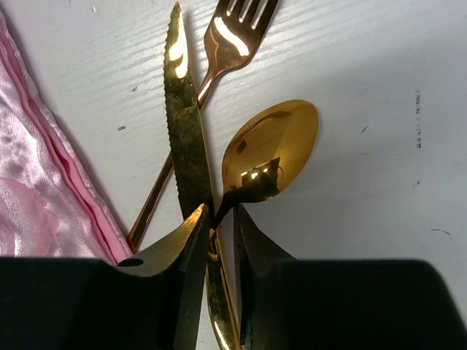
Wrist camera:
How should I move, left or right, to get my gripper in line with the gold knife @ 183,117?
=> left
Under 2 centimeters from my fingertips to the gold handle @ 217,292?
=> Nope
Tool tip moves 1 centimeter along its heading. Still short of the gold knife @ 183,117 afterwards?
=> Yep
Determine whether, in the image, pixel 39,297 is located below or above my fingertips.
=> Below
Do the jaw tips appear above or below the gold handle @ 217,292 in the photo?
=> Above
